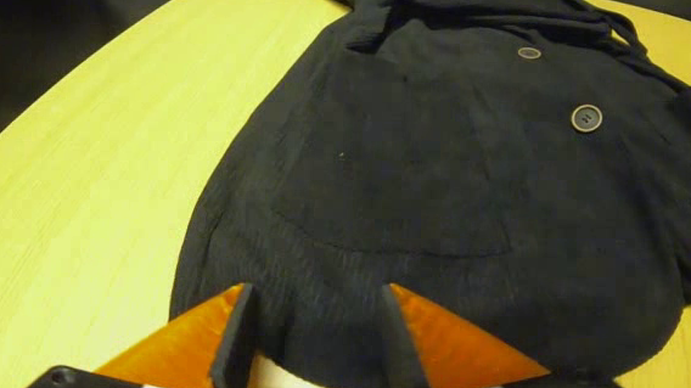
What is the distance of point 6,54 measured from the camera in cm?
42.2

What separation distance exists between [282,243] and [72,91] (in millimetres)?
254

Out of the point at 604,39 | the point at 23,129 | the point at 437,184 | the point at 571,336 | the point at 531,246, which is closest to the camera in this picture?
the point at 571,336

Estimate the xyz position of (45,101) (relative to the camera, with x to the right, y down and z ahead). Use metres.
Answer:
(-0.256, -0.078, 0.246)

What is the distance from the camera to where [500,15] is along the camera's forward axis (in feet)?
0.99

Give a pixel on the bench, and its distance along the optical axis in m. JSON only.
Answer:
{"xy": [56, 180], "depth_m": 0.186}

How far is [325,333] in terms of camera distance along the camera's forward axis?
13.9cm

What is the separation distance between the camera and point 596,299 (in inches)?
5.30

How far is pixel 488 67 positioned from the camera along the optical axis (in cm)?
26.2

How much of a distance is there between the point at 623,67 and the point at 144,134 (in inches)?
15.92

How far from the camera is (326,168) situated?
19.2cm

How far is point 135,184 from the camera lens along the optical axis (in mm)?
189

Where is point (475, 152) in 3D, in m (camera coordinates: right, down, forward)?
(0.071, -0.024, 0.201)

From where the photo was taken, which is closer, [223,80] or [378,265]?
[378,265]

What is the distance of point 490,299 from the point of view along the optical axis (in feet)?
0.47

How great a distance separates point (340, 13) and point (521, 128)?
257 millimetres

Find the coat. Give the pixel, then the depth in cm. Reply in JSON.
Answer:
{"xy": [470, 180], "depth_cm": 18.8}

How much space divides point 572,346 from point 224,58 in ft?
1.06

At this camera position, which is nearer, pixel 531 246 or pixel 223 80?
pixel 531 246
